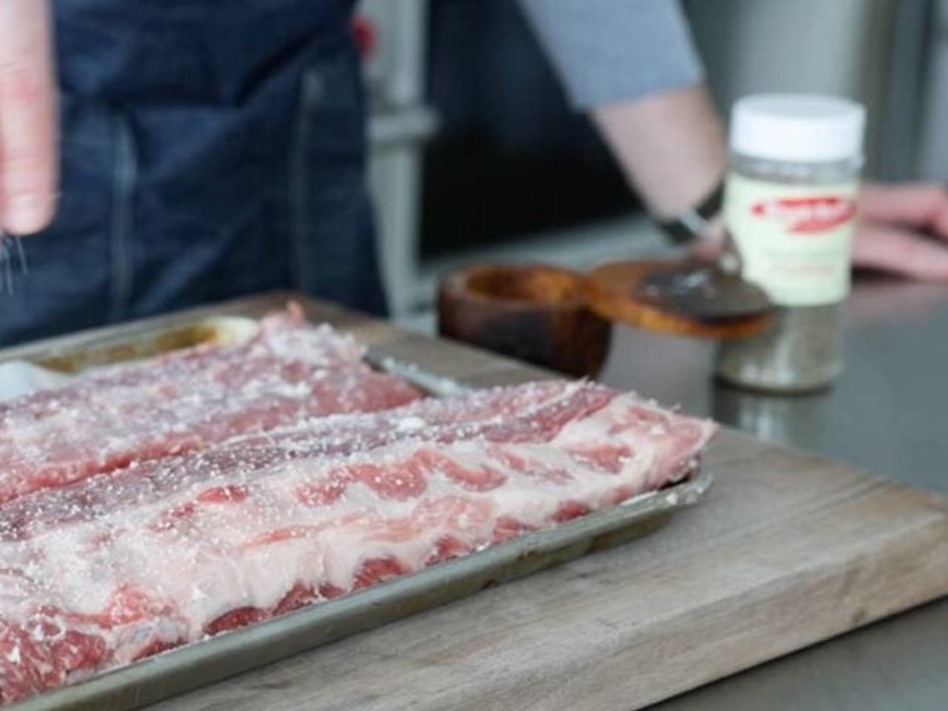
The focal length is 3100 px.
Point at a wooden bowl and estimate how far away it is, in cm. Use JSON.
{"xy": [525, 316], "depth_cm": 138.2}
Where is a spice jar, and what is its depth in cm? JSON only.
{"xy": [793, 234], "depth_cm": 135.8}
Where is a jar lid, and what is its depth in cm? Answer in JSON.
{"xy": [799, 128], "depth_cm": 134.0}
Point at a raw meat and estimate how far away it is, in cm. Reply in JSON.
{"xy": [194, 548], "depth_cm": 111.1}
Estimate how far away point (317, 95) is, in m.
1.58
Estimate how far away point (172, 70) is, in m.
1.52
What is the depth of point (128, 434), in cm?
123.0
